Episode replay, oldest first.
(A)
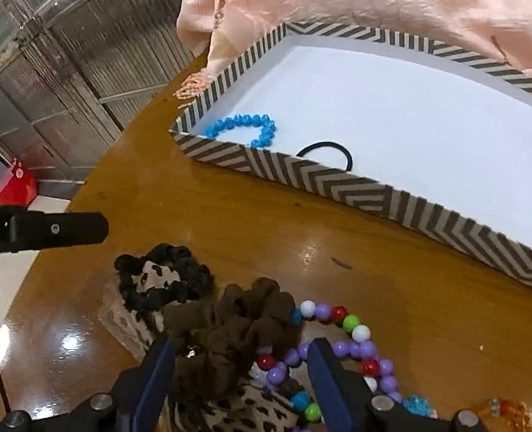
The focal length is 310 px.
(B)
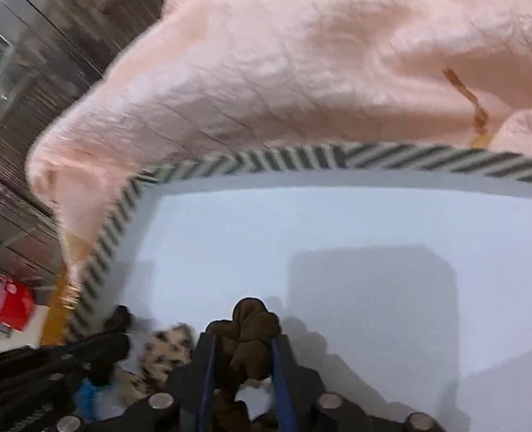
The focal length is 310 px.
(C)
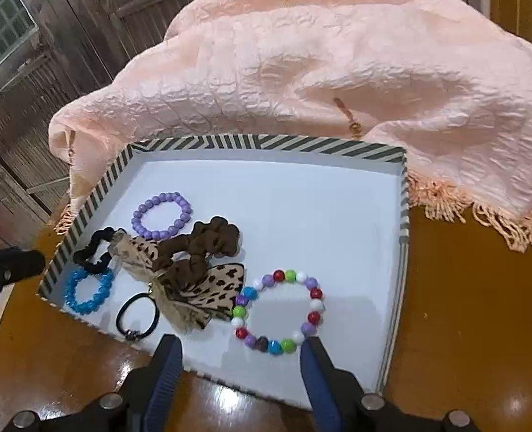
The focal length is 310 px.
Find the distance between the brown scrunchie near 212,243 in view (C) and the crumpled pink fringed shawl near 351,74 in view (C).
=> around 210 mm
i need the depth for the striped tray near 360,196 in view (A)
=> around 183 mm
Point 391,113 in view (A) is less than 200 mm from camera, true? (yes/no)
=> no
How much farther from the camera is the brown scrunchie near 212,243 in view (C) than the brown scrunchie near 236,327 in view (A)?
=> 107 mm
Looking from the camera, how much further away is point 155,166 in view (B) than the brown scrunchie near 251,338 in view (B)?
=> around 125 mm
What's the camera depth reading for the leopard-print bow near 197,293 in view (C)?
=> around 239 mm
